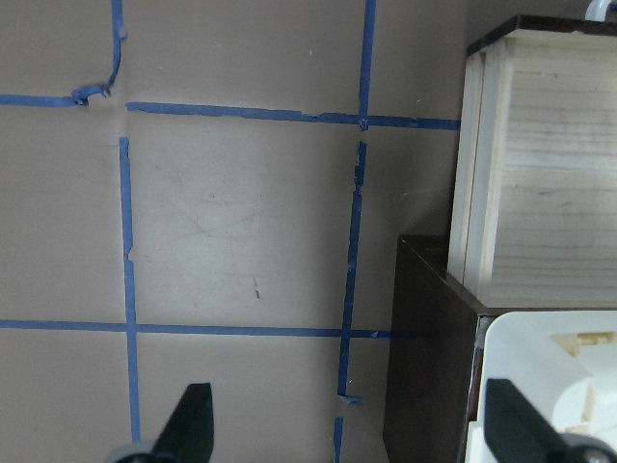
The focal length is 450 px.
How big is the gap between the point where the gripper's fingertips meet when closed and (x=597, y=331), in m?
0.250

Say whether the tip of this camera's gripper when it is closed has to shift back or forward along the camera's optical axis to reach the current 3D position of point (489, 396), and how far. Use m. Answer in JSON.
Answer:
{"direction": "back", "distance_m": 0.020}

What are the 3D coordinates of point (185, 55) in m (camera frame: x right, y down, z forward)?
(-0.124, -0.171, 0.434)

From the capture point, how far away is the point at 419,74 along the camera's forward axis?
1.479 feet

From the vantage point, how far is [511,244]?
1.209 ft

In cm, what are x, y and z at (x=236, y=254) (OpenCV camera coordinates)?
(-8.1, 2.5, 47.7)

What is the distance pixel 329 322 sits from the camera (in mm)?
499

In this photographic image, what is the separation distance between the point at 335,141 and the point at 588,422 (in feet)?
1.047

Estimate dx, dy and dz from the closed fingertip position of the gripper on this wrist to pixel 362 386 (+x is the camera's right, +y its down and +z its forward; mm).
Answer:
(47, 122, 357)

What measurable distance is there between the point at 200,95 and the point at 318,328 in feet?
0.908

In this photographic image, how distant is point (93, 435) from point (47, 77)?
1.284 feet

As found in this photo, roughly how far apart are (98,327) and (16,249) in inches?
4.57

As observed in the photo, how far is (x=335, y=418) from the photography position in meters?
0.523

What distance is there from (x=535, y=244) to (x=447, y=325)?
10.2 cm

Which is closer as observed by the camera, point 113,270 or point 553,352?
point 553,352

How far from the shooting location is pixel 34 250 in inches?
18.24

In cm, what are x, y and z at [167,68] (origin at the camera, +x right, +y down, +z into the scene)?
(-14.2, -15.9, 43.5)

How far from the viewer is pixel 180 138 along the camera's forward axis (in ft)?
1.475

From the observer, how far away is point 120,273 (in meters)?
0.474

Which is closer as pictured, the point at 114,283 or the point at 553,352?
the point at 553,352

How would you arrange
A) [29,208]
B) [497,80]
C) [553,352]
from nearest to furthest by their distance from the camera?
[553,352] → [497,80] → [29,208]

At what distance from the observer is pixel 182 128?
1.469 ft

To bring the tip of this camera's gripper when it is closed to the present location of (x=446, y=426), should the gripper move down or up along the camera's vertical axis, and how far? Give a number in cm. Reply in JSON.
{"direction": "down", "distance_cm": 9.8}

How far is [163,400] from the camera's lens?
0.506 m

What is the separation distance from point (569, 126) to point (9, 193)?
0.525m

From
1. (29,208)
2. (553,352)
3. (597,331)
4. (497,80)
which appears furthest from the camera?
(29,208)
